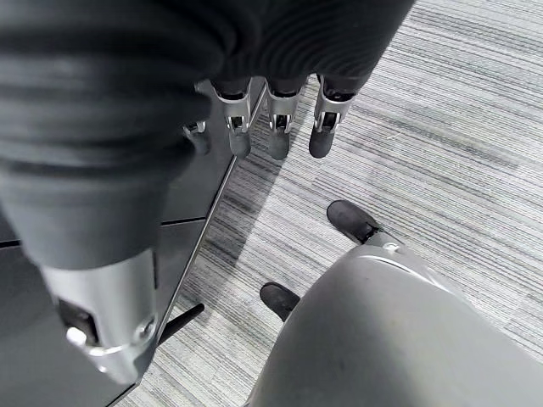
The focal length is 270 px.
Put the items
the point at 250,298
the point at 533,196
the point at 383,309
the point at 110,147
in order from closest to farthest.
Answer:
1. the point at 110,147
2. the point at 383,309
3. the point at 533,196
4. the point at 250,298

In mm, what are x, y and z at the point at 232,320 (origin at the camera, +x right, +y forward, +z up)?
(-68, 711, -276)

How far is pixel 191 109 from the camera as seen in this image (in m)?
0.061

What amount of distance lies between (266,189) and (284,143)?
47.5cm

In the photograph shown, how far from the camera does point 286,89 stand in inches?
5.52

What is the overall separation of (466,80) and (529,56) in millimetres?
110

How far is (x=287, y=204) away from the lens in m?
0.650

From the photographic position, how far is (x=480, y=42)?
511 mm

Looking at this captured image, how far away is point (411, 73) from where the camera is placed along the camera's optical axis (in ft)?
1.817

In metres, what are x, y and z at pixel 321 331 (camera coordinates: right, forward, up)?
(0.032, 0.136, -0.059)

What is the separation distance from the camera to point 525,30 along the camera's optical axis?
0.484m

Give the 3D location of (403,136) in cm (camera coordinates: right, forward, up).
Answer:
(30.2, 56.1, 16.5)

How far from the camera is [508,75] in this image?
1.633 feet

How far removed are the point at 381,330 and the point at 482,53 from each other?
64.8 centimetres

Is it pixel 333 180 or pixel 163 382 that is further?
pixel 163 382

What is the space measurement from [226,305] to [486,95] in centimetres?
73.1

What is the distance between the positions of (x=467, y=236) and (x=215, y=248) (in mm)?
565

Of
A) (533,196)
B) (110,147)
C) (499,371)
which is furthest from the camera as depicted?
(533,196)

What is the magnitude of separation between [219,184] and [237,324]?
397 mm

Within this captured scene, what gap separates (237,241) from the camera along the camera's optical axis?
70.0 cm

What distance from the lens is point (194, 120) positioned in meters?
0.066

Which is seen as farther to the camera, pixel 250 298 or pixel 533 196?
pixel 250 298
